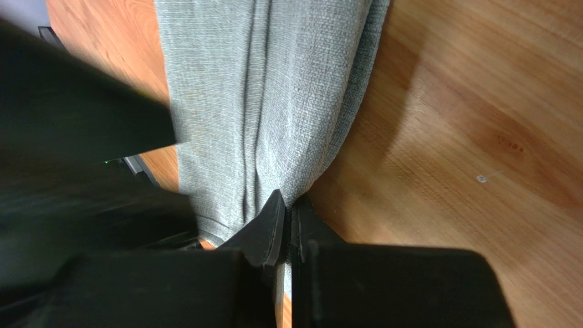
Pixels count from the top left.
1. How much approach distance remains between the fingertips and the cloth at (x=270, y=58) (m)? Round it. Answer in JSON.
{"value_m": 0.06}
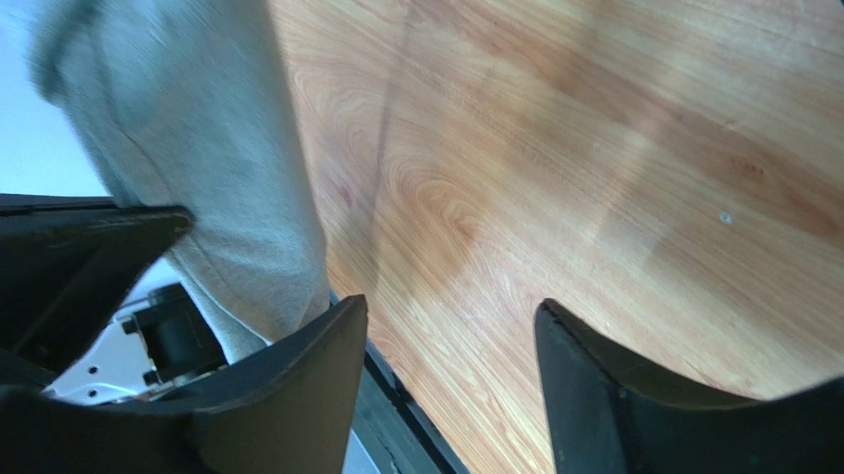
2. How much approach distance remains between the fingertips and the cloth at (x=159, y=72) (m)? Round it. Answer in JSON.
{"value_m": 0.07}
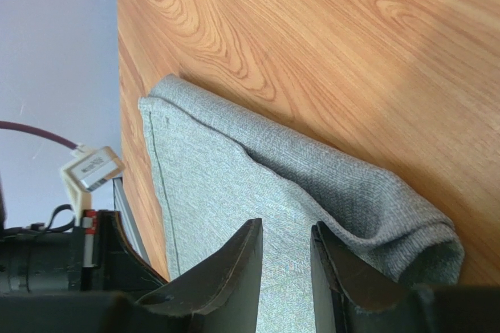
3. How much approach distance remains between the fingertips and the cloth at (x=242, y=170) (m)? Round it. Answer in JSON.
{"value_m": 0.05}
